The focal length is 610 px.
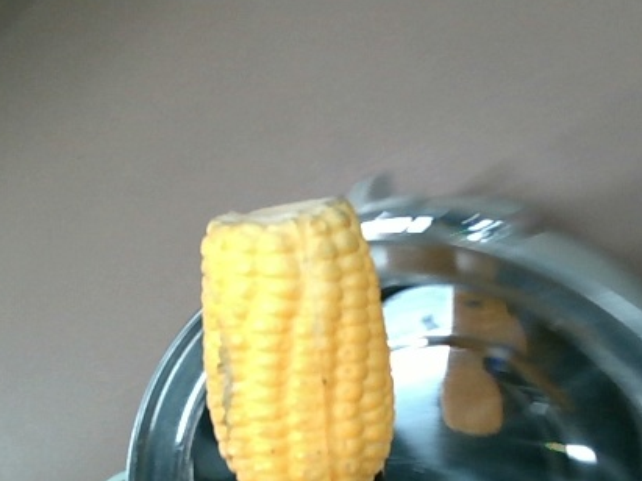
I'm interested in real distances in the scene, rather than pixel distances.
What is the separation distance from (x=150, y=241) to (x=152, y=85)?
10.2 centimetres

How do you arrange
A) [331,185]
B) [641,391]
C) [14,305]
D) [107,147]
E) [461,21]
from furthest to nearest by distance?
[14,305] → [107,147] → [331,185] → [461,21] → [641,391]

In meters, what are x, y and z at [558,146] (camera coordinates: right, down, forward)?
(0.123, -0.049, 0.311)

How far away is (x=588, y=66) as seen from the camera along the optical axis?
0.305 meters

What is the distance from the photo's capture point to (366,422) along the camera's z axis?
0.463 ft

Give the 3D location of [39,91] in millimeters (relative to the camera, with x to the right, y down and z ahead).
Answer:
(-197, -104, 443)

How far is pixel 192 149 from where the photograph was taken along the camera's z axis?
39.6 centimetres

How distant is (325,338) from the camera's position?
138mm

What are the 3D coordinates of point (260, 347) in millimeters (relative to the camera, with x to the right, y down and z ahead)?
(-14, 25, 140)

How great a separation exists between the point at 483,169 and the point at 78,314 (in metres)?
0.298

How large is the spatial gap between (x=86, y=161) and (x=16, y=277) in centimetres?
10.9

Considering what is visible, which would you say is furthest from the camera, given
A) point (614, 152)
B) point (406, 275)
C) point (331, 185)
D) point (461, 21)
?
point (331, 185)

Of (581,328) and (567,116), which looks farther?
(567,116)

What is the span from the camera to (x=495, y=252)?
0.698ft

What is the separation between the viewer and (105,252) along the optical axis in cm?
42.6

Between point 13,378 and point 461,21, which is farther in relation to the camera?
point 13,378

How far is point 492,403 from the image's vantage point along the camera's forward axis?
25.0 cm

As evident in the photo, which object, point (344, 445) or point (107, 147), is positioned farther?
point (107, 147)

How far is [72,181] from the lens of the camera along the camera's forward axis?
1.427ft

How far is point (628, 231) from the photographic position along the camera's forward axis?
0.299m

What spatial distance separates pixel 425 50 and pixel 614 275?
0.157m

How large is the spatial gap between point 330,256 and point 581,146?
22.0 cm

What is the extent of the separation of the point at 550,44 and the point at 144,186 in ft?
0.865
